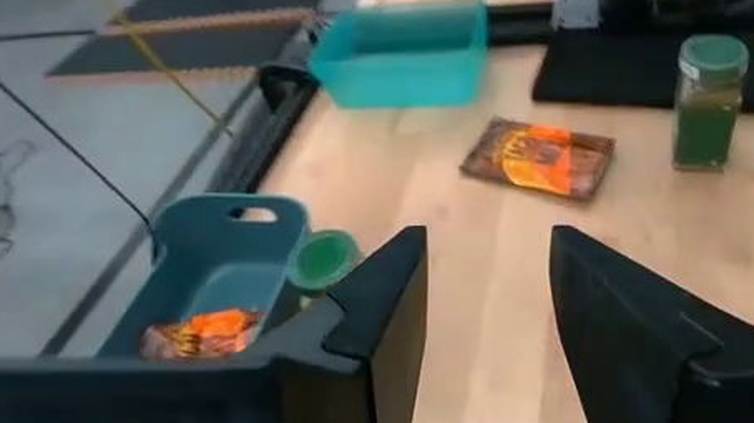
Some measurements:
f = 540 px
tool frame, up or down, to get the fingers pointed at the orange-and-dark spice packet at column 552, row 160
Down.
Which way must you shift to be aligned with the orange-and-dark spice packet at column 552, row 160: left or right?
Right.
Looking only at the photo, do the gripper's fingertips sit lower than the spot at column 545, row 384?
No.
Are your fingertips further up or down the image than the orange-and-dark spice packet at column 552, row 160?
Down.
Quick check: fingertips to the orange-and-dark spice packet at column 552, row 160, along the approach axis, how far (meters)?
0.359 metres.
